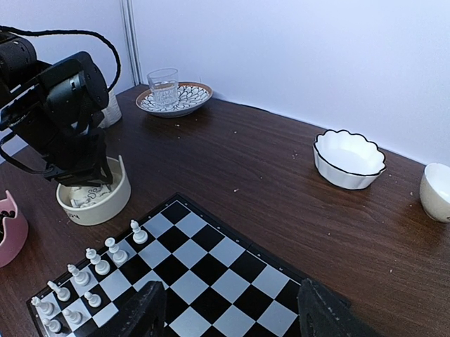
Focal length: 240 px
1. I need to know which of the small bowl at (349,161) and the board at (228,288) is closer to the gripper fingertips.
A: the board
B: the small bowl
A: the board
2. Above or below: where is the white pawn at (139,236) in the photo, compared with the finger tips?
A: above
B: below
A: above
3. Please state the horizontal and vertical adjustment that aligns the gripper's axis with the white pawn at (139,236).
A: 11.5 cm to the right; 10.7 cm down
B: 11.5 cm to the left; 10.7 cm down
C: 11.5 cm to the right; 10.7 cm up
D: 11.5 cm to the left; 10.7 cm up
B: 11.5 cm to the left; 10.7 cm down
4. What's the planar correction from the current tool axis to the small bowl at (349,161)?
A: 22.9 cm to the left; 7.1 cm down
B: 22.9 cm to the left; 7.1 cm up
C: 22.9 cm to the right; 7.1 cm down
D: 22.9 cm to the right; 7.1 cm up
C: 22.9 cm to the right; 7.1 cm down
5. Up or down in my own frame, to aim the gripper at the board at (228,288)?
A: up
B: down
B: down
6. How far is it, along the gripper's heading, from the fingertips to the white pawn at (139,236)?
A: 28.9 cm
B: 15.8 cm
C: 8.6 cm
B: 15.8 cm
